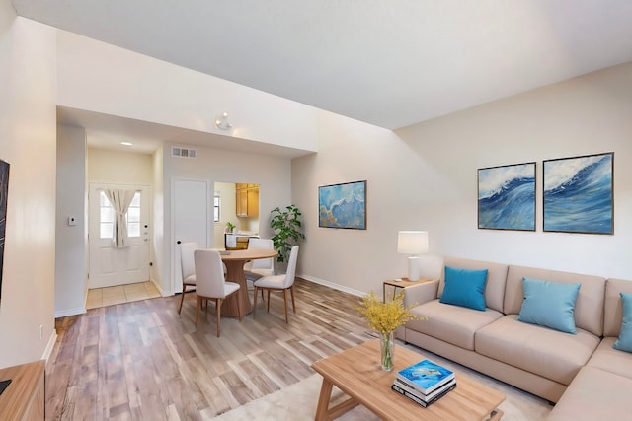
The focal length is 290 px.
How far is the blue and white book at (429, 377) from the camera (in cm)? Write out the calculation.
Endpoints: (397, 377), (454, 374)
True size ≈ 32.9 cm
Apparent size = √((454 − 397)² + (377 − 374)²) = 57 px
Distance = focal length × true size ÷ apparent size = 290 × 32.9 ÷ 57 = 167.4 cm
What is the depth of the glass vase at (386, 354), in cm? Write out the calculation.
Endpoints: (386, 332), (387, 371)
True size ≈ 24.6 cm
Apparent size = √((387 − 386)² + (371 − 332)²) = 39 px
Distance = focal length × true size ÷ apparent size = 290 × 24.6 ÷ 39 = 182.9 cm
